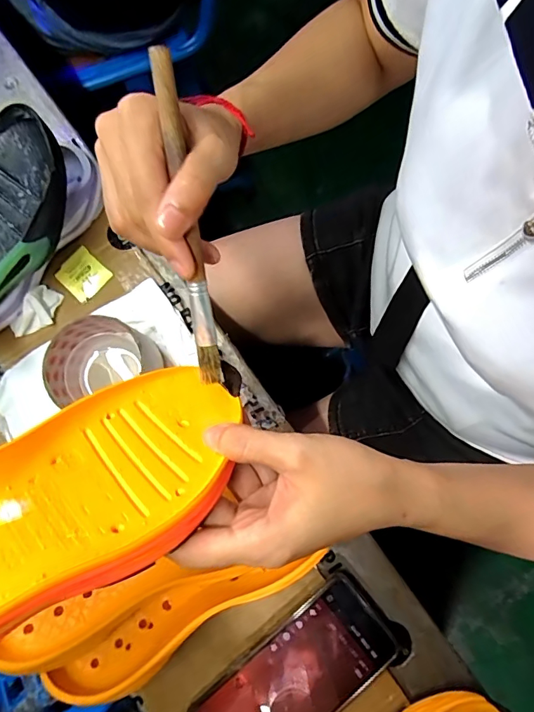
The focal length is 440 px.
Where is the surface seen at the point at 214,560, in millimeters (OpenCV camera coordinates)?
(-26, 99, 211)

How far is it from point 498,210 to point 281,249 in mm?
273

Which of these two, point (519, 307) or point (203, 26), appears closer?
point (519, 307)

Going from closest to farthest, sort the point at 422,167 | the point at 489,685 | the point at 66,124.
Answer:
the point at 422,167
the point at 66,124
the point at 489,685

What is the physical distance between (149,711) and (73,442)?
271 mm

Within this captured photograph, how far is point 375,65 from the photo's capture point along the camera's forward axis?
0.363 m

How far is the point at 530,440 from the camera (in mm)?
391

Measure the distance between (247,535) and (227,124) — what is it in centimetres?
23.5

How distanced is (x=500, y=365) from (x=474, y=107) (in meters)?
0.139

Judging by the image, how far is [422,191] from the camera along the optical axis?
26.4cm

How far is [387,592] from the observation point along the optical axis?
0.364 metres

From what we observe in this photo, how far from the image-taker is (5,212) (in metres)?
0.380

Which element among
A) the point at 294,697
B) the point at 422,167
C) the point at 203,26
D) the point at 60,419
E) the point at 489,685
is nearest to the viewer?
the point at 60,419

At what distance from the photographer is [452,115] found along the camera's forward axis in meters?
0.237

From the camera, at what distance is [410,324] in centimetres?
38.9

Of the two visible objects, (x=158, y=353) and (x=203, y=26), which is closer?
(x=158, y=353)

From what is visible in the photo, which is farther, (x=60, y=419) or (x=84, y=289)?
(x=84, y=289)

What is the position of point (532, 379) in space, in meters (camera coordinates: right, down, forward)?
(0.144, 0.013, 0.237)

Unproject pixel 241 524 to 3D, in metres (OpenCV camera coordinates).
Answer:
(-0.013, 0.085, 0.219)

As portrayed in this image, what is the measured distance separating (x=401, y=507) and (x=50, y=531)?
16.7 centimetres

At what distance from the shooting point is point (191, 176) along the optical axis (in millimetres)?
218

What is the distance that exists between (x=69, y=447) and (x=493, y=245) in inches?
10.08

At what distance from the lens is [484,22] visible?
0.686 feet
